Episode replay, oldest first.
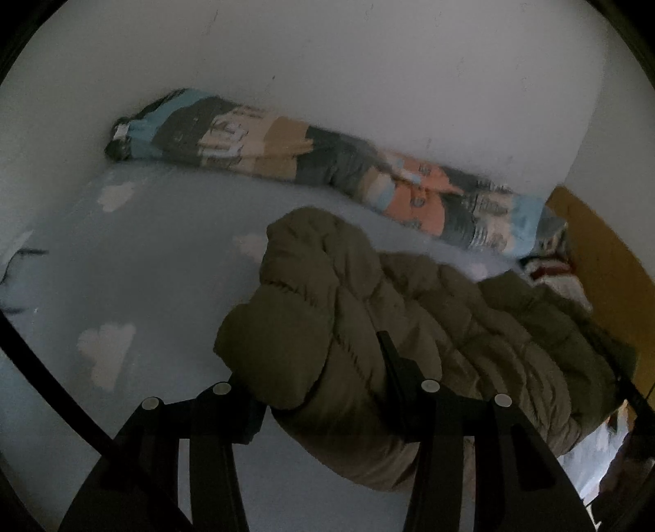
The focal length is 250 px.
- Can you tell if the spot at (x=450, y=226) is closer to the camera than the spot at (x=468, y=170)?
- yes
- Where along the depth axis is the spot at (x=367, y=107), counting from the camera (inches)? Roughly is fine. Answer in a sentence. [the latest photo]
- As far as I can tell, the spot at (x=367, y=107) is 35in from the camera.
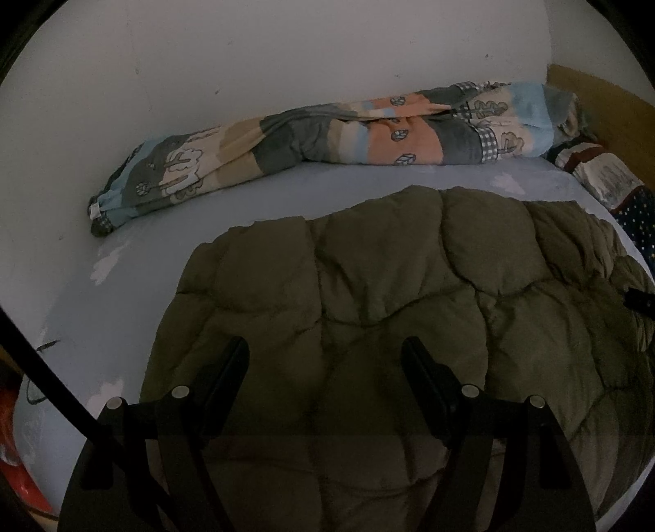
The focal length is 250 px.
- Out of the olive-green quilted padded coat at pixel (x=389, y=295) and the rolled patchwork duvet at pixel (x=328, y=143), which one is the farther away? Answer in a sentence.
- Of the olive-green quilted padded coat at pixel (x=389, y=295) and the rolled patchwork duvet at pixel (x=328, y=143), the more distant from the viewpoint is the rolled patchwork duvet.
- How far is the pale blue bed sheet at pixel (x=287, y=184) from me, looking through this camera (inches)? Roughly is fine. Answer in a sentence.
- From the lens, the pale blue bed sheet at pixel (x=287, y=184) is about 21in away.
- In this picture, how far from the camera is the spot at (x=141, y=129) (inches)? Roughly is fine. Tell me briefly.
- The spot at (x=141, y=129) lies at roughly 30in from the camera.
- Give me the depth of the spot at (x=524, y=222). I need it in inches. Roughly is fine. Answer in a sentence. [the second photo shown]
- The estimated depth of the spot at (x=524, y=222) from the camera is 6in.
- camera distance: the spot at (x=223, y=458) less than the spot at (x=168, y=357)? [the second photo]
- yes
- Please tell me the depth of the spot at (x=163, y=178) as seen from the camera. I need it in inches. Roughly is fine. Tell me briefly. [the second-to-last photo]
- The camera depth at the spot at (x=163, y=178) is 20in.
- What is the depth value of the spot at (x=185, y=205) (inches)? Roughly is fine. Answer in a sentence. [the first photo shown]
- As far as I can tell, the spot at (x=185, y=205) is 18in from the camera.
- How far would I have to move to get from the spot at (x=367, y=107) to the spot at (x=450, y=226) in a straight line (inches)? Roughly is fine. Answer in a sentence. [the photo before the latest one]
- The 3D distance between the spot at (x=367, y=107) and the spot at (x=450, y=226) comes to 25in.
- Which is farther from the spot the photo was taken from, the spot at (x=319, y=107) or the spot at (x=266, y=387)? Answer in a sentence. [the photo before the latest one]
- For the spot at (x=319, y=107) versus the spot at (x=266, y=387), the deeper object is the spot at (x=319, y=107).
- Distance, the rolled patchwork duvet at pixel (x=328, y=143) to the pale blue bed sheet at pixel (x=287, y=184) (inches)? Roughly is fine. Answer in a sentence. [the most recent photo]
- The direct distance between the rolled patchwork duvet at pixel (x=328, y=143) and the pale blue bed sheet at pixel (x=287, y=184) works out to 5in.
